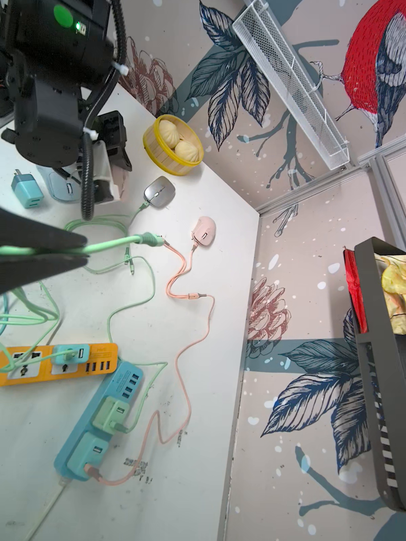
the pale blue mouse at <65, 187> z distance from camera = 43.3 centimetres
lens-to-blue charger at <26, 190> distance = 37.8 centimetres
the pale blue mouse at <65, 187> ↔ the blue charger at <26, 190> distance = 6.8 centimetres
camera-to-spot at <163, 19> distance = 53.1 centimetres
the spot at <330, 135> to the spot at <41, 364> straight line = 83.7 centimetres
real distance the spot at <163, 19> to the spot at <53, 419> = 89.7 centimetres
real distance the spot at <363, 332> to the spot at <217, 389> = 34.9 centimetres
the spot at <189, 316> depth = 58.6 centimetres
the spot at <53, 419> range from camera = 37.5 centimetres
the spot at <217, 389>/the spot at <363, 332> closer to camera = the spot at <363, 332>
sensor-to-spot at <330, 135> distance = 63.7 centimetres
